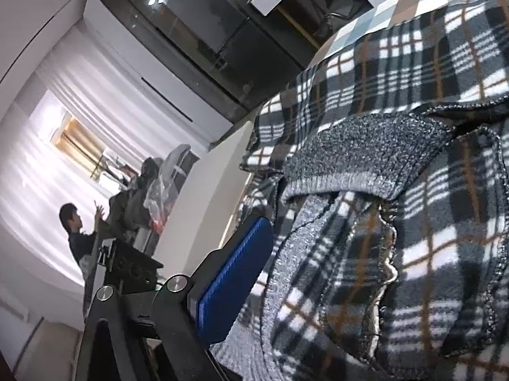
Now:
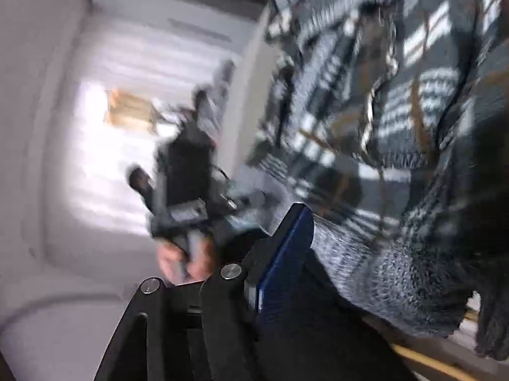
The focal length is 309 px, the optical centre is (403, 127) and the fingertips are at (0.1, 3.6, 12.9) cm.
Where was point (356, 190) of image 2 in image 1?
[339, 368]
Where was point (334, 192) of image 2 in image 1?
[319, 368]
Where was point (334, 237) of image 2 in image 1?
out of view
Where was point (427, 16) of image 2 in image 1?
[431, 232]
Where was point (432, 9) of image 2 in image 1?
[438, 228]
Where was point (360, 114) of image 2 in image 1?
[363, 318]
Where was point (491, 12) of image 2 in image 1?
[495, 245]
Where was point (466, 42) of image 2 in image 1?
[470, 273]
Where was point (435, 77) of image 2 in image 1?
[444, 307]
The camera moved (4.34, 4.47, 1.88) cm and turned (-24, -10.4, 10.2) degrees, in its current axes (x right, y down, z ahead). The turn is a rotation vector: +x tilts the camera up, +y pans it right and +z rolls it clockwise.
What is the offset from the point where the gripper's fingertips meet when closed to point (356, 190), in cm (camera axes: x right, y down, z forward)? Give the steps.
In image 1: (339, 368)
Lens distortion: large, but it mostly cancels out here
With the camera's turn undone = (339, 368) rotated by (24, 10.4, -10.2) degrees = (428, 204)
Parallax in x = 428 - 356 = 72 px
Pixels from centre = 428 - 403 = 25 px
Depth = (focal length × move right - pixels from centre × move ahead) / parallax = (309 × 4.34 - 25 × 1.88) / 72 = (1341.06 - 47) / 72 = 1294.06 / 72 = 18.0 cm
Right of the camera = (x - centre x) × depth / focal length = (356 - 403) × 18.0 / 309 = -2.7 cm
Down from the camera = (y - centre y) × depth / focal length = (190 - 127) × 18.0 / 309 = 3.7 cm
From the fingertips = (right, down, depth) - fingertips = (-2.7, 3.7, 18.0) - (0.1, 3.6, 12.9) = (-2.8, 0.1, 5.1) cm
Between the fingers? no
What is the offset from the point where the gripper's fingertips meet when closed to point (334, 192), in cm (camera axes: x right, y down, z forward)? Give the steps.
In image 1: (319, 368)
Lens distortion: too large to triangulate
Depth ≈ 18.6 cm
Right of the camera ≈ -4.3 cm
Down from the camera ≈ 4.0 cm
From the fingertips = (right, down, depth) - fingertips = (-4.3, 4.0, 18.6) - (0.1, 3.6, 12.9) = (-4.4, 0.4, 5.7) cm
Between the fingers? no
